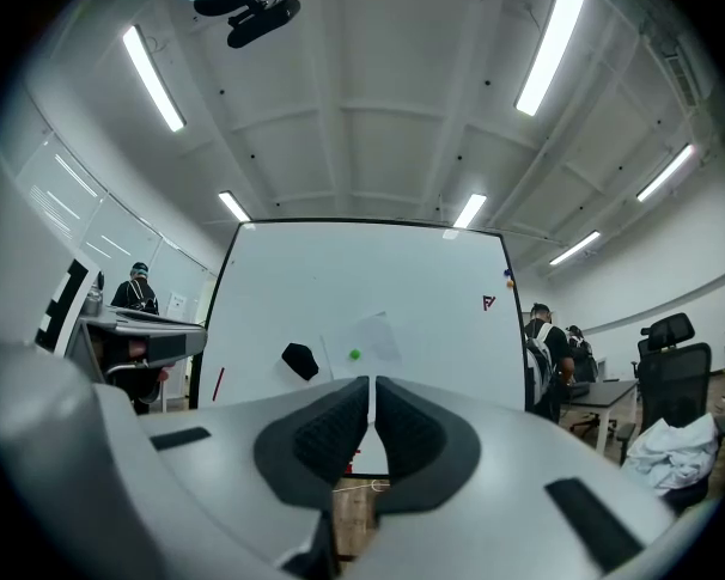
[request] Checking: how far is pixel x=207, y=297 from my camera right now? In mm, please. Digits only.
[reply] 2973
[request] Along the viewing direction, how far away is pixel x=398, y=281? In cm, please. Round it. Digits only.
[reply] 63
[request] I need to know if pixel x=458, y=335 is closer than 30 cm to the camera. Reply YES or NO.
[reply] NO
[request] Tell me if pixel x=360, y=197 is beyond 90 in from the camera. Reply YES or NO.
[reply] YES
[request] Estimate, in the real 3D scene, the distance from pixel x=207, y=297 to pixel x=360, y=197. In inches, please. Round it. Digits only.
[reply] 141
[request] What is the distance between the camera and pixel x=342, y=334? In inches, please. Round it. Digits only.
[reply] 22
